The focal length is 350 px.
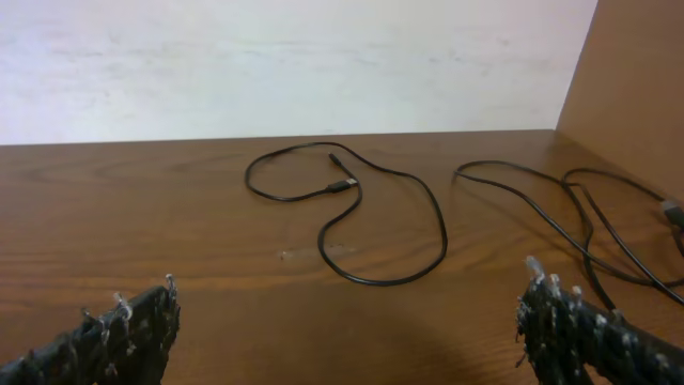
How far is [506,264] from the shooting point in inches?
13.87

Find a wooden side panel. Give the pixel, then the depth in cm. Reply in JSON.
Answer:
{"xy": [631, 74], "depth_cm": 52.5}

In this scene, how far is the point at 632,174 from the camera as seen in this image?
1.747 feet

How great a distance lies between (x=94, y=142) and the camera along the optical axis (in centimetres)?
56.4

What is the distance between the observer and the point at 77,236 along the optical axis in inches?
14.44

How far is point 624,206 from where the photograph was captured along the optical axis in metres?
0.452

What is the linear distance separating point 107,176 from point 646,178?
2.564 ft

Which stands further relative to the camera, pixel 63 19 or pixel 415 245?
pixel 63 19

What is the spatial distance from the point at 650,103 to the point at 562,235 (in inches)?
11.37

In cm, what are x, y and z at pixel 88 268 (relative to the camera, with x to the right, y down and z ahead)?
(-24.0, 7.4, 32.8)

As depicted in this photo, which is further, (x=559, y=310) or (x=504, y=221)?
(x=504, y=221)

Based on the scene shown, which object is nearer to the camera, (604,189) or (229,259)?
(229,259)

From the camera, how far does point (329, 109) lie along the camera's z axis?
0.596 meters

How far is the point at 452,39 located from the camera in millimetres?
566

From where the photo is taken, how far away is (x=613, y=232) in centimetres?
38.9

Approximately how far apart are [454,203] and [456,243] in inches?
3.18

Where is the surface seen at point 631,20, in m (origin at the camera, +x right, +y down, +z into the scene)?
(0.442, -0.257, 0.520)

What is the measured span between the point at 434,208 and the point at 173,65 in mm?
434
